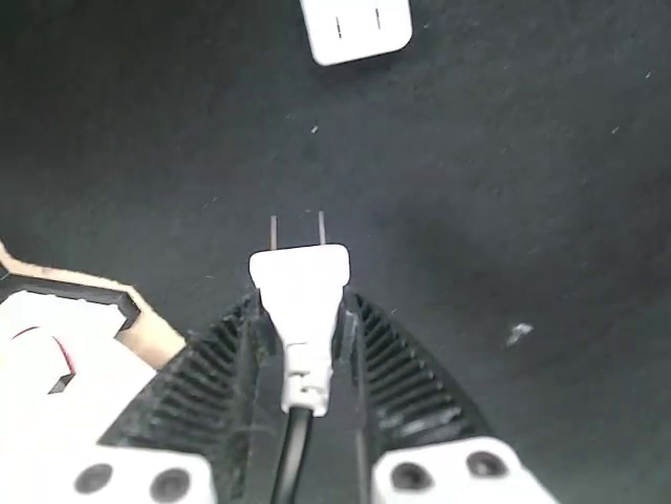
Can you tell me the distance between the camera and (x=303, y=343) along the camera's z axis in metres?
0.119

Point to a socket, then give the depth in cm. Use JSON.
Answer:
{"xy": [356, 25], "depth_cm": 14.3}

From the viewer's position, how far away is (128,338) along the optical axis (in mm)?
233

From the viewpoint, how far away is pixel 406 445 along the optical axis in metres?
0.082

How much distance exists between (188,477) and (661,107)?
0.188 metres

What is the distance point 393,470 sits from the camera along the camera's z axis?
74mm

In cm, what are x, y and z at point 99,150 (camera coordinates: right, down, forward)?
(-9.1, -3.7, 18.8)

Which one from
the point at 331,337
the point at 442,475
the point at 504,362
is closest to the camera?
the point at 442,475

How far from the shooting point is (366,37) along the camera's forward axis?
0.144 m

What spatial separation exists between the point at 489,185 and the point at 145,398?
0.146 m

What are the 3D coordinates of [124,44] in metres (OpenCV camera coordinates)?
(-0.072, -0.070, 0.169)

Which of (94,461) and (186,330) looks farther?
(186,330)

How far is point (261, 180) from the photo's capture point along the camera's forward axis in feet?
0.624

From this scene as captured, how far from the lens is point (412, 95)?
6.72 inches

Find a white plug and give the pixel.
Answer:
(299, 275)

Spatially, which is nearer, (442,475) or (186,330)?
(442,475)

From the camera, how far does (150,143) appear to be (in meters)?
0.186

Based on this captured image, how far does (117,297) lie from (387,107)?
14.6cm

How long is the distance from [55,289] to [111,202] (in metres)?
0.053
